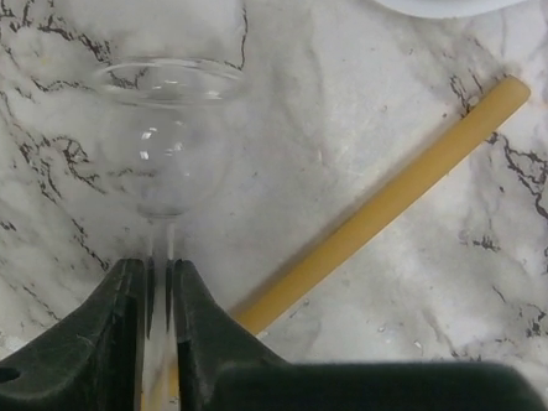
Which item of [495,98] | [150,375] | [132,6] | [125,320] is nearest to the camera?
[125,320]

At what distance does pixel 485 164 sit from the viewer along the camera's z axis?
0.485 feet

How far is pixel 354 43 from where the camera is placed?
13.0cm

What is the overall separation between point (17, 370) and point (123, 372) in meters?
0.025

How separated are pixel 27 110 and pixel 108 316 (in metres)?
0.062

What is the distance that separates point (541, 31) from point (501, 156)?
31 mm

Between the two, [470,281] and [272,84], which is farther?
[470,281]

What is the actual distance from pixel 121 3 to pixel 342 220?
0.079 m

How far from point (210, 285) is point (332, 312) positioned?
3.6 centimetres

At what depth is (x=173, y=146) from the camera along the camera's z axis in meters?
0.134

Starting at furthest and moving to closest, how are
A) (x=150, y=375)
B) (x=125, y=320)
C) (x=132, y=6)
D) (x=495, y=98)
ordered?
(x=150, y=375) > (x=495, y=98) > (x=132, y=6) > (x=125, y=320)

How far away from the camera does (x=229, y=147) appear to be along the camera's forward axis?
0.137 metres

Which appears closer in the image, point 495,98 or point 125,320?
point 125,320

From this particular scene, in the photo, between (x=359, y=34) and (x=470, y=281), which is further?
(x=470, y=281)

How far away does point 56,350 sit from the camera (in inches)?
3.08

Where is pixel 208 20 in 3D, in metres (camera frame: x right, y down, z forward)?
(-0.015, -0.043, 0.123)

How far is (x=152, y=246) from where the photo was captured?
14.5cm

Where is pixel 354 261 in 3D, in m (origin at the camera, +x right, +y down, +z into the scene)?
(0.021, 0.016, 0.155)

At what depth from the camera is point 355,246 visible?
15.1 centimetres

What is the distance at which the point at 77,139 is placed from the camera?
0.130 m

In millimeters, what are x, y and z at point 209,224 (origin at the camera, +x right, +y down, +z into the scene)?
(-18, 5, 145)

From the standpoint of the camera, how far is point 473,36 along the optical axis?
0.134 m
